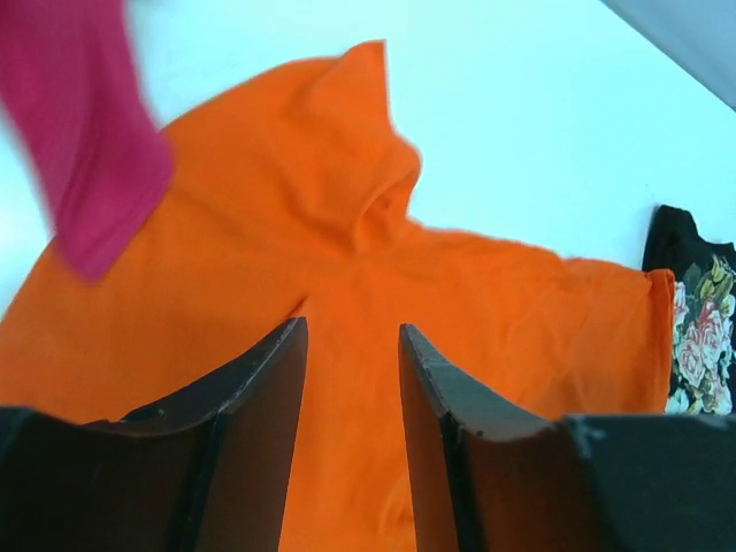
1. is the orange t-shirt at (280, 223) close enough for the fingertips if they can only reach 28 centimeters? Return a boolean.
True
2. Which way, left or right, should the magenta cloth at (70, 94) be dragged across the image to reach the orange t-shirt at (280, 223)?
Right
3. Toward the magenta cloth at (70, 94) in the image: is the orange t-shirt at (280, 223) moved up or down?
Up
